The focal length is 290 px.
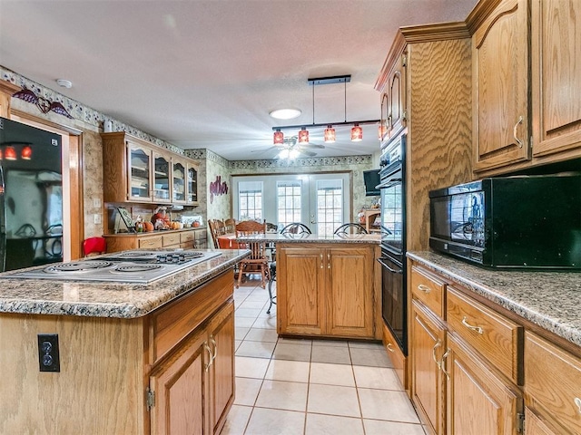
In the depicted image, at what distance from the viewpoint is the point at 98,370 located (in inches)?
31.2

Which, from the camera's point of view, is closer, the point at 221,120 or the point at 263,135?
the point at 221,120

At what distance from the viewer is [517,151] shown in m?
1.22

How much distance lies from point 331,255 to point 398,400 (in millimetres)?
1057

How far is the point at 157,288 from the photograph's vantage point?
2.77 feet

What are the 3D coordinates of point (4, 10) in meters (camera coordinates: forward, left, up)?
(1.70, 1.68, 1.22)

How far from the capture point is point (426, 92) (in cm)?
163

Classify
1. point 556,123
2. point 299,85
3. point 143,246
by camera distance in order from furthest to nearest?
point 143,246 > point 299,85 > point 556,123

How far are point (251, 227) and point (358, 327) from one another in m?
2.16

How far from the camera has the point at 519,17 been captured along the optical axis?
1.18m

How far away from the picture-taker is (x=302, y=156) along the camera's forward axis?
227 inches

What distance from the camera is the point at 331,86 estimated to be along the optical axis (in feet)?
9.31

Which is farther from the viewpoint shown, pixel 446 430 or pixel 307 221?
pixel 307 221

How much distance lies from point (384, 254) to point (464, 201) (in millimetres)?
939

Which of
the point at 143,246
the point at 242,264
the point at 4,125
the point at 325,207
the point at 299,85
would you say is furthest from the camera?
the point at 325,207

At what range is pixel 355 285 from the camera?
2.35m

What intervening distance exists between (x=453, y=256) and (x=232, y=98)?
8.60ft

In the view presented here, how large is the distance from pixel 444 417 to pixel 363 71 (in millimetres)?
2492

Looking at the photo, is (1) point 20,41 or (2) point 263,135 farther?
(2) point 263,135

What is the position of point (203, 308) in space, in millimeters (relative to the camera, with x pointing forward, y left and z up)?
(1129, 338, -356)

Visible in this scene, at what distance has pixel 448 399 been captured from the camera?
113cm

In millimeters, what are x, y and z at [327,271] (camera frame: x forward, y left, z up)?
(2377, -302, -444)

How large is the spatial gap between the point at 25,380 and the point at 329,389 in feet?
5.06
